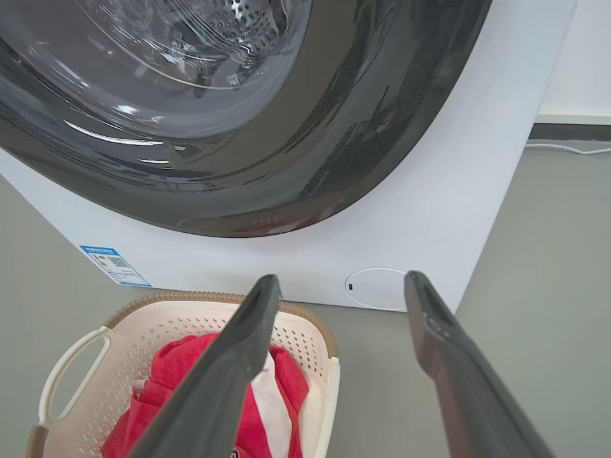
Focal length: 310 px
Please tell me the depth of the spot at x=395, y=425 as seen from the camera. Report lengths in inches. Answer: 15.9 inches
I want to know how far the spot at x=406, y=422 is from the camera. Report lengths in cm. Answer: 40.6 centimetres
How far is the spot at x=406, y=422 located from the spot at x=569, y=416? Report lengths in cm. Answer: 22.9 centimetres
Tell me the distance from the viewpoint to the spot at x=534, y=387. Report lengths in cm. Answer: 40.5 centimetres
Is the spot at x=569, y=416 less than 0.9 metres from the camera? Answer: Yes
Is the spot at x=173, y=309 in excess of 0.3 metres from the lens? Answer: Yes
